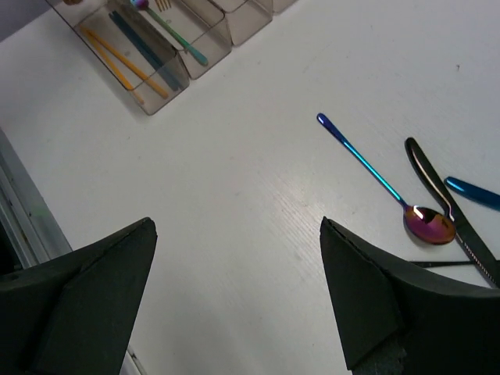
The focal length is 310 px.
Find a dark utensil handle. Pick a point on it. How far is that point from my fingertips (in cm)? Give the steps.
Where the fingertips would meet: at (237, 226), depth ≈ 14.9 cm
Dark utensil handle: at (430, 177), depth ≈ 35.2 cm
Forward = object depth - fingertip depth = 35.2 - 14.9 = 20.3 cm
Right of the fingertips ≈ 21.5 cm
Down from the fingertips ≈ -3.3 cm
Straight-line distance = sqrt(forward^2 + right^2 + down^2) = sqrt(20.3^2 + 21.5^2 + (-3.3)^2) = 29.8 cm
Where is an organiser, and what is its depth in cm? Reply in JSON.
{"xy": [248, 16], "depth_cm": 40.5}
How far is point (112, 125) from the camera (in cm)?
42.4
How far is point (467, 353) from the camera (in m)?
0.054
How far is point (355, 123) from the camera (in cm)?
38.5
